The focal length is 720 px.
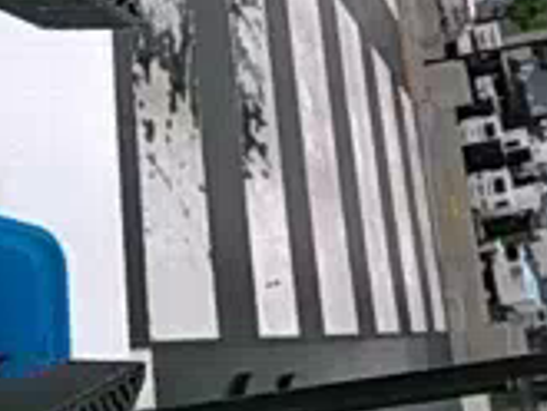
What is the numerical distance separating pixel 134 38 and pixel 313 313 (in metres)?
1.547

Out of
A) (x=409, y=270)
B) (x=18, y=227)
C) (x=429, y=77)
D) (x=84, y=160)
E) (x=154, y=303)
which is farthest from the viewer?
(x=429, y=77)

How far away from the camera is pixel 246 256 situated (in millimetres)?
2755

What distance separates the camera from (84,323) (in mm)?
602

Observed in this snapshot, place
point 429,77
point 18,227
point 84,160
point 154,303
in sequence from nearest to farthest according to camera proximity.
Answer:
point 18,227 < point 84,160 < point 154,303 < point 429,77

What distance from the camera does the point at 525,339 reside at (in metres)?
7.980

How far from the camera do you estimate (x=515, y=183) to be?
8.205 m

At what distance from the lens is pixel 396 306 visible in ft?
15.950

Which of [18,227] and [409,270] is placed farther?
[409,270]

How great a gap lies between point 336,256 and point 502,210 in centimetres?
505.1

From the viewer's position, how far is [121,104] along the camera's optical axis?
85.08 inches

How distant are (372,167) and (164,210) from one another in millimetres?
2829

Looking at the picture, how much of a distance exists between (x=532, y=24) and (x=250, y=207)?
19.696 feet

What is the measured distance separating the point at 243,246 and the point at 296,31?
159.3 centimetres

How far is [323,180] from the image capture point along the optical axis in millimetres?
3822

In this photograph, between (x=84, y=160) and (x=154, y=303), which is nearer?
(x=84, y=160)

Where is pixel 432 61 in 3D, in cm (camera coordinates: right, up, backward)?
(172.2, 155.6, -755.4)

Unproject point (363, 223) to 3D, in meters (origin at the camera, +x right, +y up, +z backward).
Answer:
(0.567, -0.112, -4.441)

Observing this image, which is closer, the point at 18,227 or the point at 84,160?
the point at 18,227

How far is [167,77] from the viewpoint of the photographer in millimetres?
2447

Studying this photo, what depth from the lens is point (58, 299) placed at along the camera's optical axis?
466 mm

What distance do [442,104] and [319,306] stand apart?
4.809 m

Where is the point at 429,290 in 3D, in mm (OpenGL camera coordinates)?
(1330, -716, -5990)
